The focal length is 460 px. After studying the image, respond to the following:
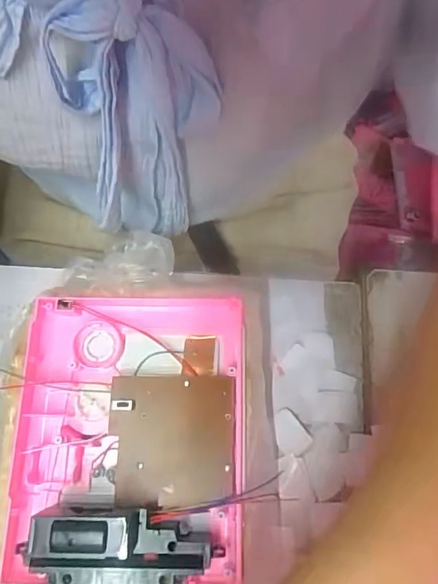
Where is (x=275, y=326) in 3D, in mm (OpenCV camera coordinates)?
(41, 25, 328)

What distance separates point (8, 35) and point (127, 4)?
72 mm

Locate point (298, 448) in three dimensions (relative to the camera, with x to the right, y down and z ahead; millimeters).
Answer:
(52, 103, 299)

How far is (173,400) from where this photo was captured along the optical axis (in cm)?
27.7

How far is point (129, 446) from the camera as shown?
270mm

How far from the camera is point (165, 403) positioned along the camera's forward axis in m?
0.28

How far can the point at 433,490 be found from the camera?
171 mm

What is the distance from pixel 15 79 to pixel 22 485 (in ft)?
0.74

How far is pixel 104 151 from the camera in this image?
0.26m

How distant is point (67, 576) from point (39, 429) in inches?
3.25

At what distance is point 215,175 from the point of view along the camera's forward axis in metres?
0.29

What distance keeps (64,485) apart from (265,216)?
0.27m

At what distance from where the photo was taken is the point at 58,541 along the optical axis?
224 mm

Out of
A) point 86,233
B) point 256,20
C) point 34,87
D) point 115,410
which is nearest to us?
point 256,20

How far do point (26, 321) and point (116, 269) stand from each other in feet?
0.22

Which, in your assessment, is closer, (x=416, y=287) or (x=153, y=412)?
(x=153, y=412)

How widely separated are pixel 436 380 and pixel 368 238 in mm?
585

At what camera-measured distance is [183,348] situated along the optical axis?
0.29 m

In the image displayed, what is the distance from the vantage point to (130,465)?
10.50 inches

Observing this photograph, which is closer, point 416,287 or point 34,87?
point 34,87

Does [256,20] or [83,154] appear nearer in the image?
[256,20]

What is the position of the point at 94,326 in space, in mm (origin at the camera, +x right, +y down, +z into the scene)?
(-81, 22, 298)

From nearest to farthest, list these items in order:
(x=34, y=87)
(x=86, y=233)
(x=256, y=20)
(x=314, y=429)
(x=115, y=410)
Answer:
(x=256, y=20)
(x=34, y=87)
(x=115, y=410)
(x=314, y=429)
(x=86, y=233)
